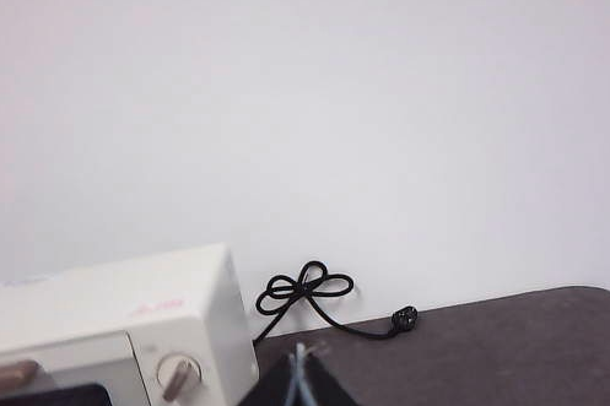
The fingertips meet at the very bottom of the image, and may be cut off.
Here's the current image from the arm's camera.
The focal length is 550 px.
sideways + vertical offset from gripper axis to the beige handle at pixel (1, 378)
left: 23.6 cm and down: 17.5 cm

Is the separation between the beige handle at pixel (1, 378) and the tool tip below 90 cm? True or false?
true

